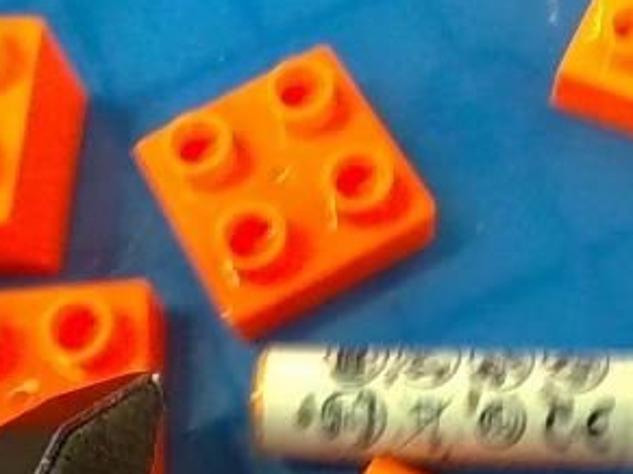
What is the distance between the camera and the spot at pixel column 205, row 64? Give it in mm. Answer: About 145 millimeters
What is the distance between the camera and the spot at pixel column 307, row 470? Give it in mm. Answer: About 112 millimeters
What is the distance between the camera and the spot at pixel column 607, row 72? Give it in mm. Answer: About 128 millimeters
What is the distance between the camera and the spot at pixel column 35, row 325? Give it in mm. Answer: About 113 millimeters
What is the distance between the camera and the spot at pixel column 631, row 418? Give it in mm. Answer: About 103 millimeters
